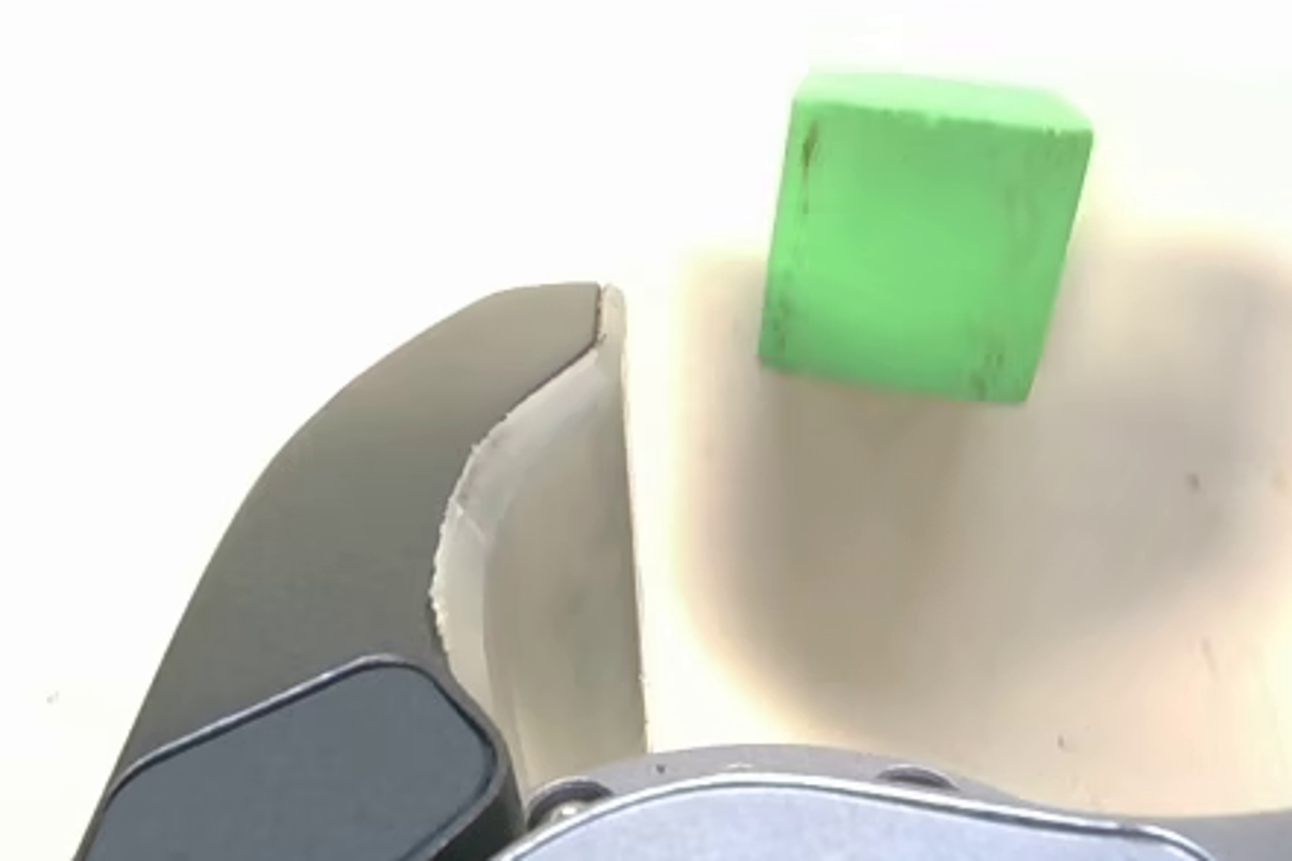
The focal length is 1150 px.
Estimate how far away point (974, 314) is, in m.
0.16
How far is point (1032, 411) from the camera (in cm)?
20.4
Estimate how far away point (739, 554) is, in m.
0.23
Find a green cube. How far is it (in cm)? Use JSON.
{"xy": [930, 194], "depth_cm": 15.4}
